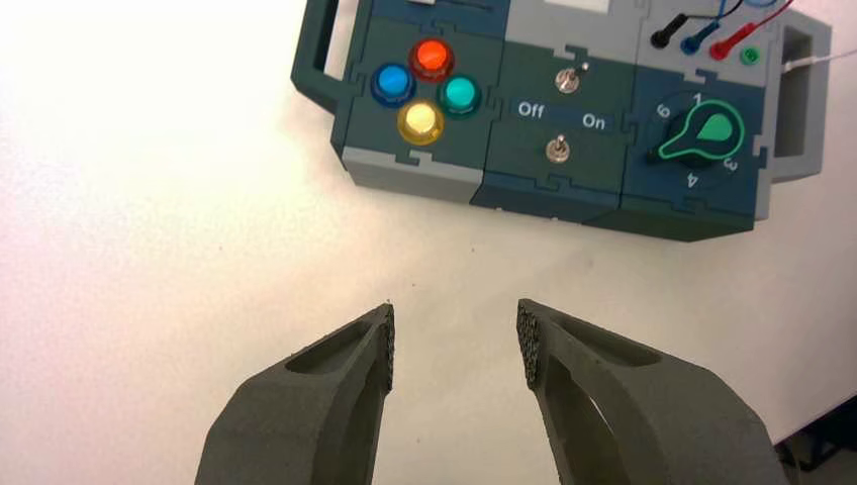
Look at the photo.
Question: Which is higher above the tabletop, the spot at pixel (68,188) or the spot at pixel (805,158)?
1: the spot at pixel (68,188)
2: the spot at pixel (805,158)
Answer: 2

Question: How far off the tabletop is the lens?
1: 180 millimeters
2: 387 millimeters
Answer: 2

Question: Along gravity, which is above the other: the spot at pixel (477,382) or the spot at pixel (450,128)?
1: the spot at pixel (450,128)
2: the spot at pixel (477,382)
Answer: 1

